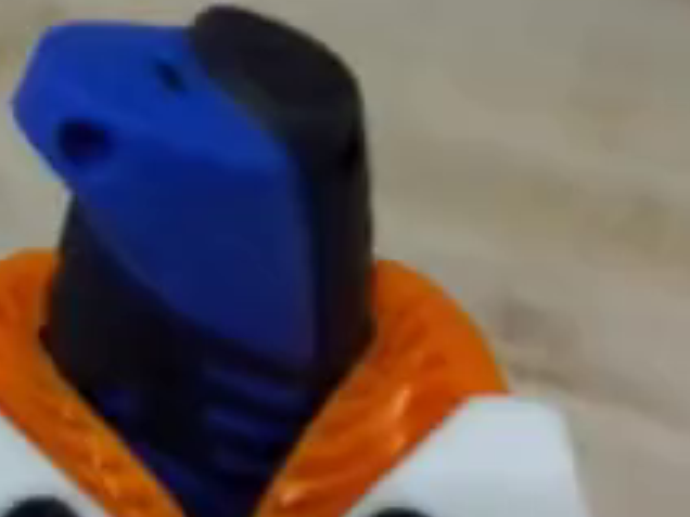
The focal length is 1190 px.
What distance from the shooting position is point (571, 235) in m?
0.45

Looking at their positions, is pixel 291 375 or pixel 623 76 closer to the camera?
pixel 291 375

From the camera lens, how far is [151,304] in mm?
163

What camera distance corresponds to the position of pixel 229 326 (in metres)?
0.17

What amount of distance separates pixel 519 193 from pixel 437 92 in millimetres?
48

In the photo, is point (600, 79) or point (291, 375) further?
point (600, 79)

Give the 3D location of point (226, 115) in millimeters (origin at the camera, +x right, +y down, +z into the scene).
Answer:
(-16, -19, 155)

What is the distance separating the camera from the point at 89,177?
0.16 metres

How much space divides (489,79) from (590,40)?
0.04 m

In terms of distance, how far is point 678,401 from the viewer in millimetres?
439

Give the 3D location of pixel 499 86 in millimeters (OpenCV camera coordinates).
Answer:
(57, -65, 457)

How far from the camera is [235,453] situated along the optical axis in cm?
17.0

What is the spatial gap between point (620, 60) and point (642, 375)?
12.0 cm

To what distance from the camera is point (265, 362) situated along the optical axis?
0.17 m

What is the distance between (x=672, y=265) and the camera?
17.70 inches

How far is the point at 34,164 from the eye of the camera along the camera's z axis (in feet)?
1.41

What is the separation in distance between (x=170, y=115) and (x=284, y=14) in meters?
0.31

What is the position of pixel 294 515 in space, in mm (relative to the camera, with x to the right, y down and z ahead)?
(-6, 32, 147)

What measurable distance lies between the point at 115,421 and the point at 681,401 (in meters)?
0.31

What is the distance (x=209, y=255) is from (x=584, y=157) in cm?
31.5
